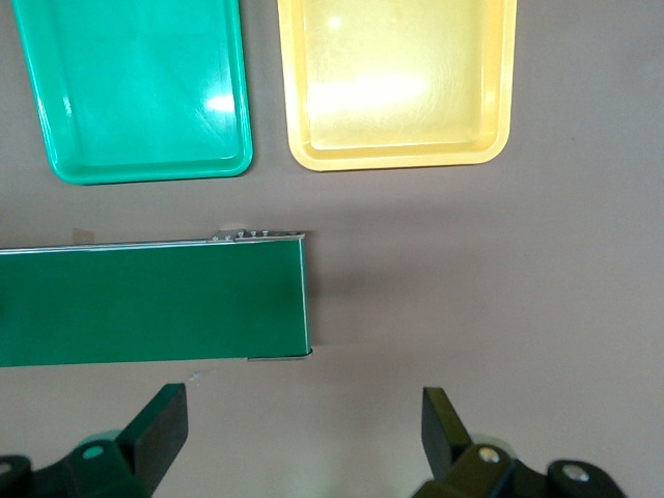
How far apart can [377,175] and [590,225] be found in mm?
296

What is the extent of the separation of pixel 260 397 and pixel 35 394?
34.2 cm

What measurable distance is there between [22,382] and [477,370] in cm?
68.1

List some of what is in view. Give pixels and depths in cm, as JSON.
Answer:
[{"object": "long green conveyor belt", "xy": [145, 305], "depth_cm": 49.0}, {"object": "green tray", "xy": [135, 93], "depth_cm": 49.4}, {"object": "yellow tray", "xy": [399, 93], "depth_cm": 49.3}]

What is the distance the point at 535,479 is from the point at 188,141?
0.510 meters

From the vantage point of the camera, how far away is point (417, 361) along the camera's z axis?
1.926ft

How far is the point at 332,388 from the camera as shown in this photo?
599 millimetres

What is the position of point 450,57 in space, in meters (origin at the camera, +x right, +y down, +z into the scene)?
(0.140, -0.233, 0.481)

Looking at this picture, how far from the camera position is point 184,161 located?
0.512m

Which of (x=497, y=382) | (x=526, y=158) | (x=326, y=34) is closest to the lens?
(x=326, y=34)

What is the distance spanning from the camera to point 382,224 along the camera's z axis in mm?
535

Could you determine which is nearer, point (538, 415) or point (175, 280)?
point (175, 280)

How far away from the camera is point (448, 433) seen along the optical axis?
0.116 metres

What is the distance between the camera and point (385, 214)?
1.744 ft

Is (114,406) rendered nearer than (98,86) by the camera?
No

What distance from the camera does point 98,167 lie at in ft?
1.676

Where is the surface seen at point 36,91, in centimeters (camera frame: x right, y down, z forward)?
(-35.4, -18.9, 47.3)

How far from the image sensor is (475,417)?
2.006 feet
